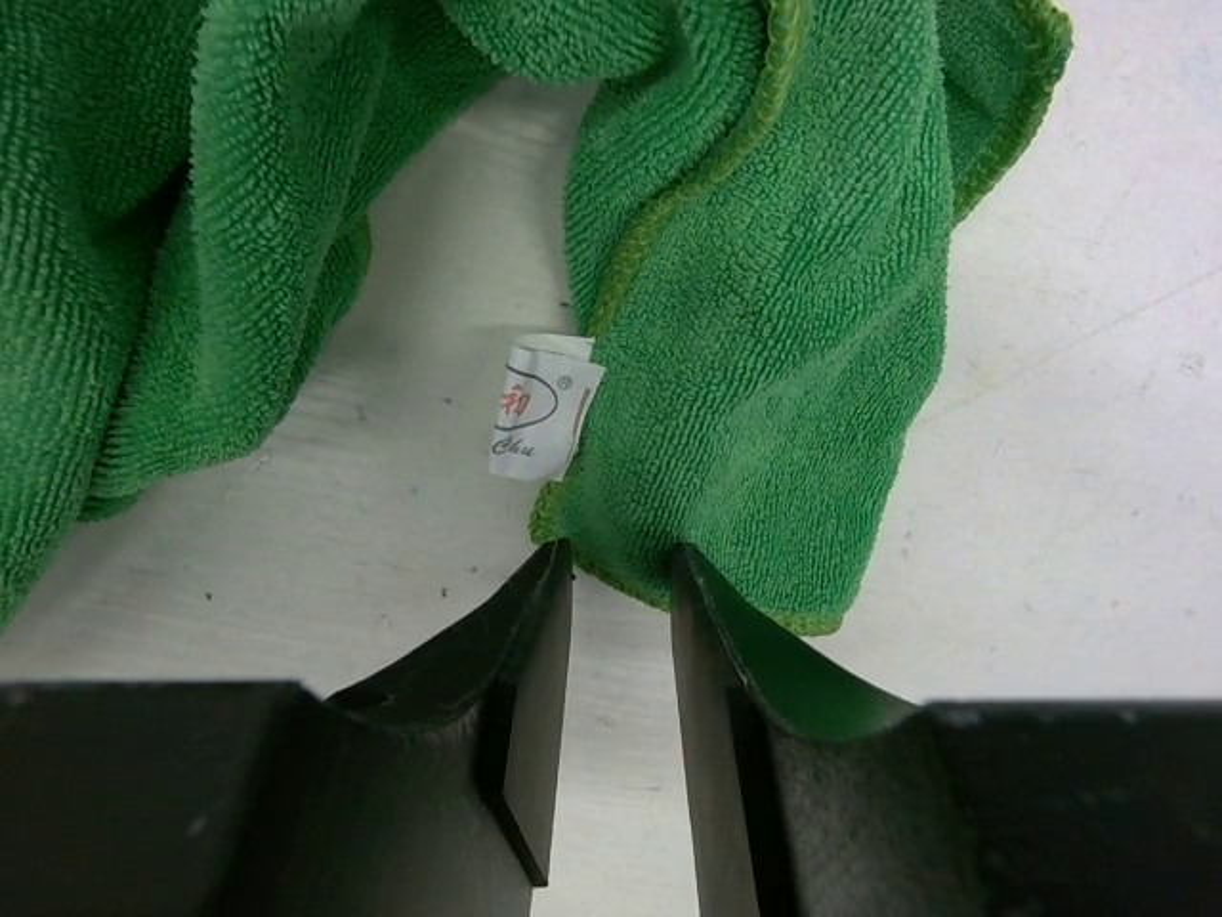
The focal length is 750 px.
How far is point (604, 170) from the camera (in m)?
0.118
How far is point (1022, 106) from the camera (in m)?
0.123
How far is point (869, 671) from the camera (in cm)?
19.5
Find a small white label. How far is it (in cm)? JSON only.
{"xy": [554, 381], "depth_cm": 14.3}
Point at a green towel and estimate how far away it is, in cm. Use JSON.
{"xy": [783, 157], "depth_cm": 10.9}
